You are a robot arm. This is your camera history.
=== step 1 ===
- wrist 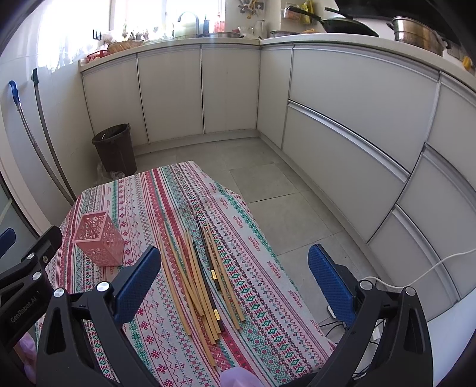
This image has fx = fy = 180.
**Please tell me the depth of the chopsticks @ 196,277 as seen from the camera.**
That's 12.3 inches.

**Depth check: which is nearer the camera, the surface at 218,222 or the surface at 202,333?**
The surface at 202,333, by the look of it.

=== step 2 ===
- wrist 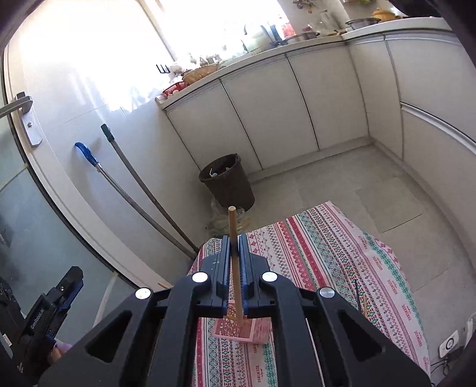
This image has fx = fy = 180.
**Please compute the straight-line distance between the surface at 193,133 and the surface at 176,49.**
approx 40.7 inches

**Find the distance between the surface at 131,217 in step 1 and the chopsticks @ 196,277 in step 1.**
Around 9.4 inches, point to point.

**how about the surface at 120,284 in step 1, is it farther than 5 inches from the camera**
No.

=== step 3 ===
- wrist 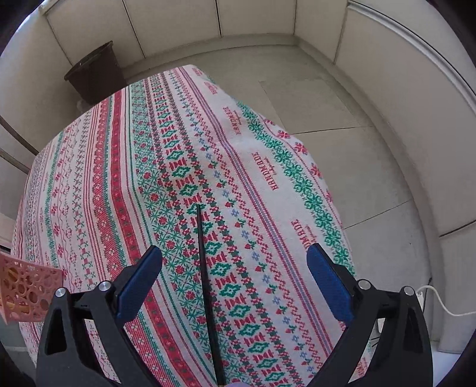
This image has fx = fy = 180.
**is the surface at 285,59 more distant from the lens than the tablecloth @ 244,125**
Yes.

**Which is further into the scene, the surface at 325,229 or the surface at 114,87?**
My answer is the surface at 114,87.

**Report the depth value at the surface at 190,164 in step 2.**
That's 45.3 inches.

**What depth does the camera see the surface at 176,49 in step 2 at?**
The depth is 48.6 inches.

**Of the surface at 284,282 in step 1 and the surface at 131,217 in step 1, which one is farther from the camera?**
My answer is the surface at 131,217 in step 1.

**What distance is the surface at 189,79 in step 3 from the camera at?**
It's roughly 8.8 inches from the lens.

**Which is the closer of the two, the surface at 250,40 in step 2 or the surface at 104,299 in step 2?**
Going with the surface at 104,299 in step 2.

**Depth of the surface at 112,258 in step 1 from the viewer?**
Somewhere near 11.6 inches.

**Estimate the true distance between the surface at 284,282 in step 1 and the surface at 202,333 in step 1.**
Approximately 6.7 inches.

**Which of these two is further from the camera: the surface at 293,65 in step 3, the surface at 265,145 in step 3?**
The surface at 293,65 in step 3, by depth.

